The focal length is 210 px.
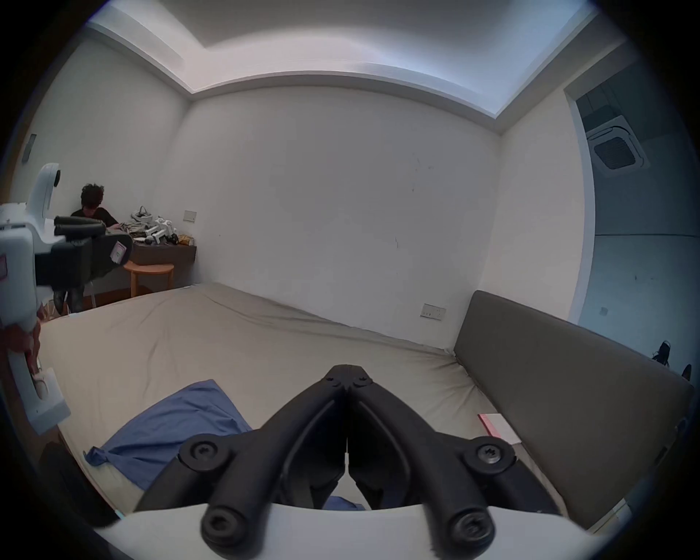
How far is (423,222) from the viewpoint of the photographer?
1320mm

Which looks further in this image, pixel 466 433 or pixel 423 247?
pixel 423 247

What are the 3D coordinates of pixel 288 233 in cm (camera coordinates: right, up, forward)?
(-43.3, 33.4, 140.0)

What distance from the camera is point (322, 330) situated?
124.9 centimetres

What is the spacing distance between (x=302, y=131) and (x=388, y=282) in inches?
52.19

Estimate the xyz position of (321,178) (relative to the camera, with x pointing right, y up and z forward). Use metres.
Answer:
(-0.200, 0.721, 1.339)

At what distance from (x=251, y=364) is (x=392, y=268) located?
3.376 ft

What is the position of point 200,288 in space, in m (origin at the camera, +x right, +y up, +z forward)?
(-1.084, -0.063, 1.251)

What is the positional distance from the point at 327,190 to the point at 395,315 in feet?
3.245

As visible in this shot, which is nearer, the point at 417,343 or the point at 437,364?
the point at 437,364

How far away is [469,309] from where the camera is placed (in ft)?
4.274

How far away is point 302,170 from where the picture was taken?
4.401 feet

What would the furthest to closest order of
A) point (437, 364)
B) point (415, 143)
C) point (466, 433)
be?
point (415, 143) > point (437, 364) > point (466, 433)

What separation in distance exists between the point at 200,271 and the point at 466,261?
84.22 inches

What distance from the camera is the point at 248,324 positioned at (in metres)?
1.023

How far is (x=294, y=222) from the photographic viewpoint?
4.558 feet

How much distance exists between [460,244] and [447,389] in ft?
3.145

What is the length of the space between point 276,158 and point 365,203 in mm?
780

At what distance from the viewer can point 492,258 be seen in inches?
48.29

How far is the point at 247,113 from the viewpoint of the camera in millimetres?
1310

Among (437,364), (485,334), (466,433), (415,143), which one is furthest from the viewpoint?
(415,143)

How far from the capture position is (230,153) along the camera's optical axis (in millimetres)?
1363

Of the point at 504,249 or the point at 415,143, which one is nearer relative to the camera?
the point at 504,249
